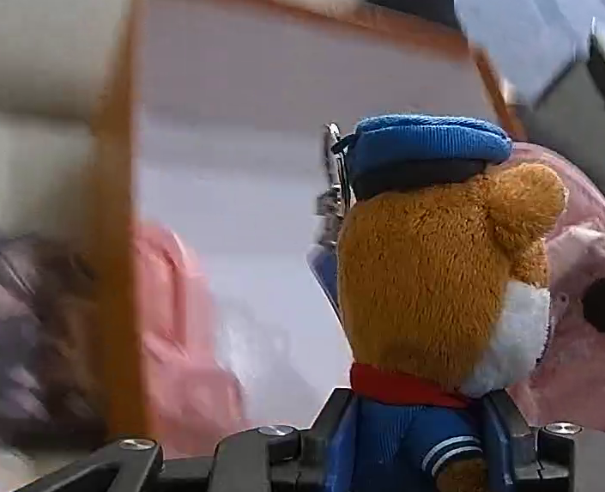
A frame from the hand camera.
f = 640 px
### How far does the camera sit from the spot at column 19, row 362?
Around 0.241 metres.

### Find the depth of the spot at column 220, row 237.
Around 0.335 metres.

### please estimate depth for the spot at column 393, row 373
Around 0.120 metres.

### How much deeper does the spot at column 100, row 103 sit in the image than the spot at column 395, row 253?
Around 0.238 metres.

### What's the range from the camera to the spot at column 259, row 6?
Around 0.289 metres.

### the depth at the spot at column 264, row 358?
Around 0.308 metres.

